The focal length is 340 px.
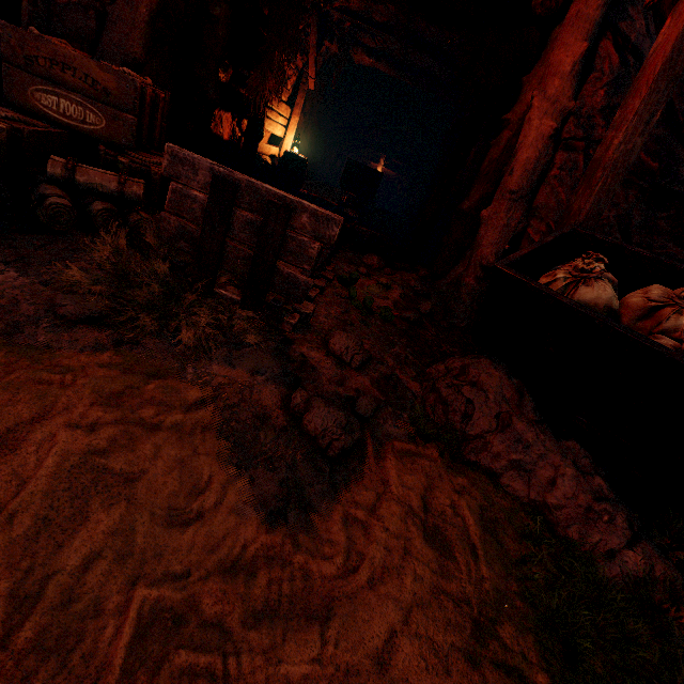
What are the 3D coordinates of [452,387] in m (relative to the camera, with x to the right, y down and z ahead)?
(0.79, 0.33, 2.45)

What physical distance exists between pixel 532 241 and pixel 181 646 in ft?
14.6

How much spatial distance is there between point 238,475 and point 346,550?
0.63 meters

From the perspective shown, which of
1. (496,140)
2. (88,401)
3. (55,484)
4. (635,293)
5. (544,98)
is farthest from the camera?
(496,140)

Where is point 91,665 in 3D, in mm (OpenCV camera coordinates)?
(-773, 997, 1055)

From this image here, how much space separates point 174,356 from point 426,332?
7.96 ft

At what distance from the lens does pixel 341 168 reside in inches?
786

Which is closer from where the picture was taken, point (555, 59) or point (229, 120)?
point (555, 59)

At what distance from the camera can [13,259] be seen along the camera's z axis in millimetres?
2271

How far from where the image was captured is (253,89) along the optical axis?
21.8 ft

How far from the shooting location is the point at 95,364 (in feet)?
5.91

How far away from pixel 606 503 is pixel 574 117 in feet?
14.1

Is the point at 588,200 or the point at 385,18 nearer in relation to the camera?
the point at 588,200

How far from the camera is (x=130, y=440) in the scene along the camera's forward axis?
154 cm

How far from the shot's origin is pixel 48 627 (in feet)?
3.47

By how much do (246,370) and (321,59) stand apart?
11.1 meters

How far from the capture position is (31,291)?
6.88 ft

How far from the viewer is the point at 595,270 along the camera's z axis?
223cm

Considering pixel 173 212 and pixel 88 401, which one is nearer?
pixel 88 401

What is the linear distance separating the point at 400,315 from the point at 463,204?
116 inches

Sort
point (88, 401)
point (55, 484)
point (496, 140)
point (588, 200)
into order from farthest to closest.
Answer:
1. point (496, 140)
2. point (588, 200)
3. point (88, 401)
4. point (55, 484)

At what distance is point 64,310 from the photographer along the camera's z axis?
75.9 inches

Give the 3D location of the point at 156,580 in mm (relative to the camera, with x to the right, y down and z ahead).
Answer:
(-684, 881, 1261)
